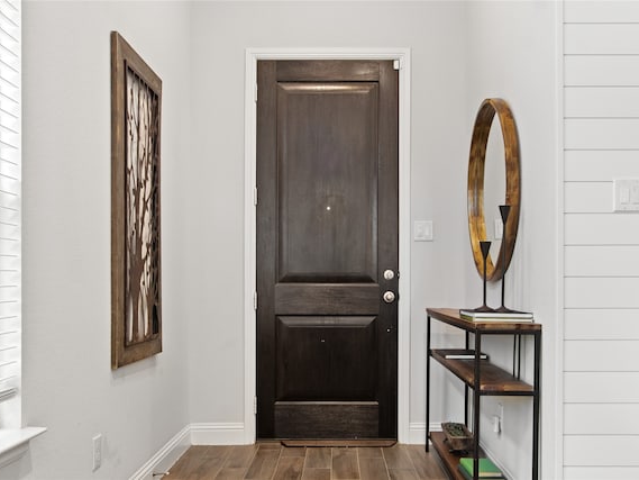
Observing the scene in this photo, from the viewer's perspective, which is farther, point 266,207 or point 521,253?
point 266,207

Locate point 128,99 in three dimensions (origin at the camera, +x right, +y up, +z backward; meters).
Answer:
(-0.81, 0.59, -2.85)

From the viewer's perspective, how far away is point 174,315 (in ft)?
11.8

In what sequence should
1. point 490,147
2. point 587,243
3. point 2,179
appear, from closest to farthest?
point 2,179 < point 587,243 < point 490,147

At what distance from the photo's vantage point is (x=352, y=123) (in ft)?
13.1

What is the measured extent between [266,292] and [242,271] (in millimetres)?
191

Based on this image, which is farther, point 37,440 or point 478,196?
point 478,196

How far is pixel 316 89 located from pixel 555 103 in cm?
184

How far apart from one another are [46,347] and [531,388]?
5.66ft

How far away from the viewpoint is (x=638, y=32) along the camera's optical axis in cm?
239

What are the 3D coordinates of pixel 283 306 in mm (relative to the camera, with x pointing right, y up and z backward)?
(-210, -387, -3951)

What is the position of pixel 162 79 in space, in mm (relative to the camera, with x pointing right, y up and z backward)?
(-787, 804, -3387)

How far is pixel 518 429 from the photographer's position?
9.27 ft

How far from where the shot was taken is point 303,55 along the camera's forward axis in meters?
3.96

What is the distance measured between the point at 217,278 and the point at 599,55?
2.39 m

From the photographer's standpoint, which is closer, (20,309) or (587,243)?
(20,309)

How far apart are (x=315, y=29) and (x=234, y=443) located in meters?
2.46

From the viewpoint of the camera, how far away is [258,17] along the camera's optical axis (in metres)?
3.98

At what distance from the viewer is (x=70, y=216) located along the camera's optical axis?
2.26 m

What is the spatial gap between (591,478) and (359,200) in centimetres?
202

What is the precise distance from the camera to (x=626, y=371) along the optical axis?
2402mm

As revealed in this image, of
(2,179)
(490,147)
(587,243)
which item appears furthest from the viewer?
(490,147)

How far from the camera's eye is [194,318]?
155 inches
